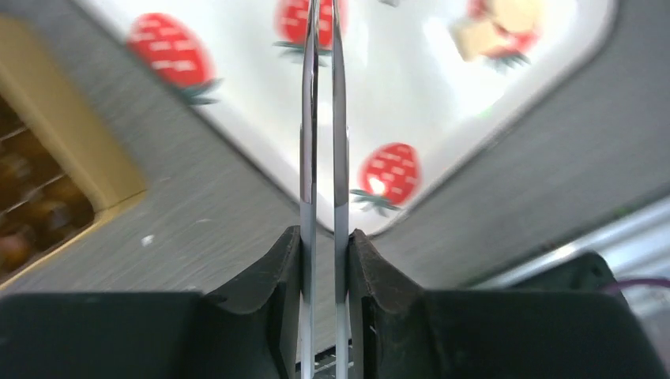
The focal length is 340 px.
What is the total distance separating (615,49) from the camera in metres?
0.237

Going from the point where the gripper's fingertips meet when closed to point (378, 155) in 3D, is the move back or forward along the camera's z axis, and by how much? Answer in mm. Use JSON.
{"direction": "forward", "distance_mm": 126}

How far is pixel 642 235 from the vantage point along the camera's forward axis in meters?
0.275

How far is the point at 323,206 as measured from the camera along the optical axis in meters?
0.288

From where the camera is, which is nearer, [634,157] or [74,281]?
[634,157]

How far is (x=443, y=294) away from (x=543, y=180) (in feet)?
0.928

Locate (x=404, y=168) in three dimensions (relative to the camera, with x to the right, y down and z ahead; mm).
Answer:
(59, -20, 276)

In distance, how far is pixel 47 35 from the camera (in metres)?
0.277

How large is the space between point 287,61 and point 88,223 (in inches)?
8.01

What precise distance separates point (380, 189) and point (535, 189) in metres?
0.124

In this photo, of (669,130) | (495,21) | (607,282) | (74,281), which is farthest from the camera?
(74,281)

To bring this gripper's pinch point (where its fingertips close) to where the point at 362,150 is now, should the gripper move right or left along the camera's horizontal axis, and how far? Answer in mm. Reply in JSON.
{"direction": "right", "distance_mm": 28}

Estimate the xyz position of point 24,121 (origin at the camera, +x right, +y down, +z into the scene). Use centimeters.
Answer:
(-22.7, -5.4, 25.1)

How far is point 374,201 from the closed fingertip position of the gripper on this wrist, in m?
0.143

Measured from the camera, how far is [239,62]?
265 mm

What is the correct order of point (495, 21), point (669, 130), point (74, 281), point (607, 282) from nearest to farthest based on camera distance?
1. point (495, 21)
2. point (669, 130)
3. point (607, 282)
4. point (74, 281)

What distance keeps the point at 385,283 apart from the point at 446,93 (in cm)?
20.9

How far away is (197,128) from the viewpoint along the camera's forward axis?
28.8cm

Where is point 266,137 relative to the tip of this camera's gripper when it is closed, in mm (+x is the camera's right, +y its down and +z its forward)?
(-50, -64, 131)

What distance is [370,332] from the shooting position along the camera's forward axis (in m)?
0.070

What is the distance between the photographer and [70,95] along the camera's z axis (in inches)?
10.88

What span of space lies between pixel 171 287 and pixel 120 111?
174 mm

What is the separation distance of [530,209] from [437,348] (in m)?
0.285

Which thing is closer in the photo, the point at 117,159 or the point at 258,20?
the point at 258,20

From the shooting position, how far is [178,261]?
1.091 ft

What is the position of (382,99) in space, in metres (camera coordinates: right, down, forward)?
(0.039, -0.072, 0.263)

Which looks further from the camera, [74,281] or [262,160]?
[74,281]
